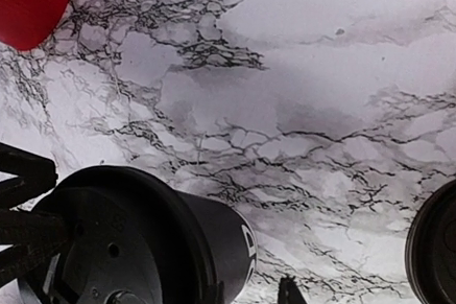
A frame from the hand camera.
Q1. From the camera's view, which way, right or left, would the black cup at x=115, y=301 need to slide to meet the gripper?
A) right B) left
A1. A) right

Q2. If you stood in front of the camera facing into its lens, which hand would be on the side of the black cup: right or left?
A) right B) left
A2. A) right

